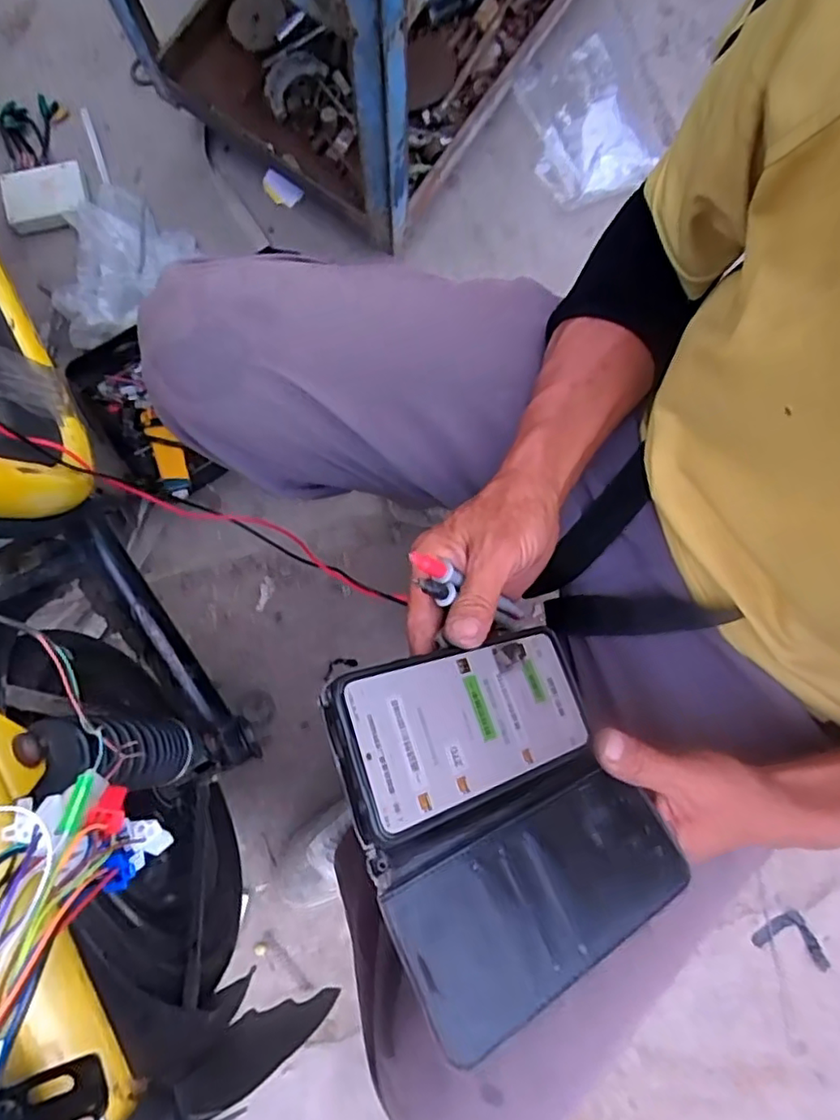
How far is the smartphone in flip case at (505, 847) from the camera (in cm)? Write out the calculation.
Edges: (343, 674), (519, 1029)
Physical span ≈ 20.5 cm
Span in pixels = sqrt((519 - 343)^2 + (1029 - 674)^2) = 396 px
Focal length ≈ 610 px
Depth = focal length * physical span / span in pixels = 610 * 20.5 / 396 = 31.6 cm
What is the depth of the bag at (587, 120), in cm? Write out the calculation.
Edges: (572, 48), (632, 193)
Physical span ≈ 24.1 cm
Span in pixels = sqrt((632 - 572)^2 + (193 - 48)^2) = 157 px
Depth = focal length * physical span / span in pixels = 610 * 24.1 / 157 = 93.6 cm
